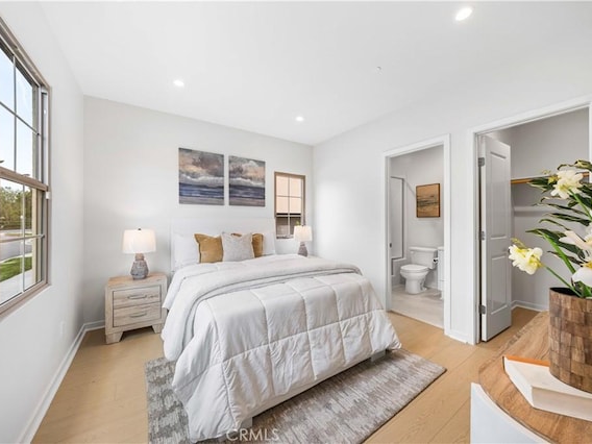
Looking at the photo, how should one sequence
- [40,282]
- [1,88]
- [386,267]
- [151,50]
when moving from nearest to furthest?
[1,88], [40,282], [151,50], [386,267]

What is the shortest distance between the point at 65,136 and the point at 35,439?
2200 millimetres

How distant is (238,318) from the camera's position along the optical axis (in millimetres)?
1572

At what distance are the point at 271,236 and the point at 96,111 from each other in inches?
102

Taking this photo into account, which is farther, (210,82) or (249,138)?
(249,138)

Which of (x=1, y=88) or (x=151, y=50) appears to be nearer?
(x=1, y=88)

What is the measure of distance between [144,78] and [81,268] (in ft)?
6.94

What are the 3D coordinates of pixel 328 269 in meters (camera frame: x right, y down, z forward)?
(0.31, 0.45, 2.38)

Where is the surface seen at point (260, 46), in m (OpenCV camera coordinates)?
(-0.29, -1.42, 2.03)

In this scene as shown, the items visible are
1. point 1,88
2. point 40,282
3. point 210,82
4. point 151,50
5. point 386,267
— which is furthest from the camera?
point 386,267

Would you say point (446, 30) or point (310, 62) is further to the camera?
point (310, 62)

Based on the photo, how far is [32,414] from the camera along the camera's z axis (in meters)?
1.46

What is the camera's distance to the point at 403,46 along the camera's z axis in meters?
2.06

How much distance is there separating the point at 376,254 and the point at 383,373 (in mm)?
1729

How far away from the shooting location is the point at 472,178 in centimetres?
252

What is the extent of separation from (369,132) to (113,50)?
9.80 feet

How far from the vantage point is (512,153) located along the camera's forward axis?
11.8 feet

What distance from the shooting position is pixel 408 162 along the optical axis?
15.5ft

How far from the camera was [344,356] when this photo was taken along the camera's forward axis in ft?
6.31

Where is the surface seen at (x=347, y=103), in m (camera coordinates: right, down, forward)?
(0.62, -1.43, 3.07)

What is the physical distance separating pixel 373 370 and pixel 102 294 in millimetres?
3007

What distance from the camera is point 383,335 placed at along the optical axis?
2158 millimetres

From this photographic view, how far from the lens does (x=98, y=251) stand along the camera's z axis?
2.85 m
